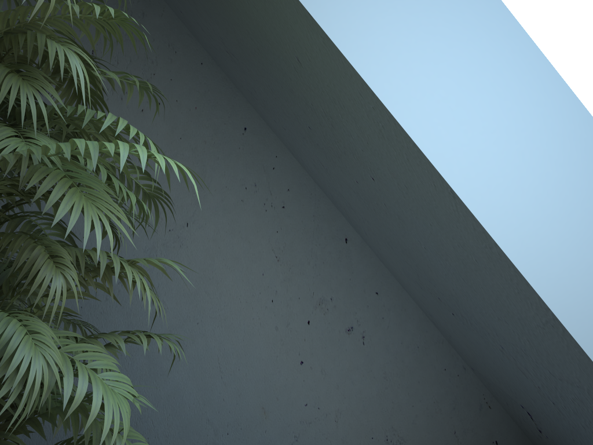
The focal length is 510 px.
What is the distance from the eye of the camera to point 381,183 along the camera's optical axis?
1.39 metres

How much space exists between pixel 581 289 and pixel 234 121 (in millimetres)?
1446

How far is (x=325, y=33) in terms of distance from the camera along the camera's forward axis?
1.01m

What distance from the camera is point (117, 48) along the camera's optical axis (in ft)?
6.73

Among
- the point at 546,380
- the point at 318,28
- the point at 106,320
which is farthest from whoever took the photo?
the point at 106,320

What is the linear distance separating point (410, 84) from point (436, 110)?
0.24 feet

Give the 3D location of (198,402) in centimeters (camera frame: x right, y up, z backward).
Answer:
(-39, -72, -205)

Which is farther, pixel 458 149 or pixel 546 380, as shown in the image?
pixel 546 380

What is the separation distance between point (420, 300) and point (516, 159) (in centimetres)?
109

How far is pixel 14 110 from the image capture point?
1.16 meters

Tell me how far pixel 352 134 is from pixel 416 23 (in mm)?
340

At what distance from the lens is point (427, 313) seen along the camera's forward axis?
83.7 inches

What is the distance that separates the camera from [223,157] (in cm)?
209

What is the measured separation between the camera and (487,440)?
2.19 m

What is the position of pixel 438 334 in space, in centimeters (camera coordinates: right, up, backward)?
(60, -47, -218)

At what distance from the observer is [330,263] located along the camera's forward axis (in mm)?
2129

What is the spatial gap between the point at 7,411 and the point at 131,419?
41.8 inches

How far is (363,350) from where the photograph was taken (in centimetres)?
214

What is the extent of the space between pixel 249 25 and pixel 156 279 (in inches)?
43.4

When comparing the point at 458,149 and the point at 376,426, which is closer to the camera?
the point at 458,149

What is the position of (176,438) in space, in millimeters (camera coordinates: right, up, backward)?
(-475, -860, -2042)

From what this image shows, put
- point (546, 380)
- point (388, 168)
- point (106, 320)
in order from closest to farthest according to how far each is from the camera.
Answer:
point (388, 168)
point (546, 380)
point (106, 320)

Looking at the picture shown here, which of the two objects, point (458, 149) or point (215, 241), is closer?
point (458, 149)
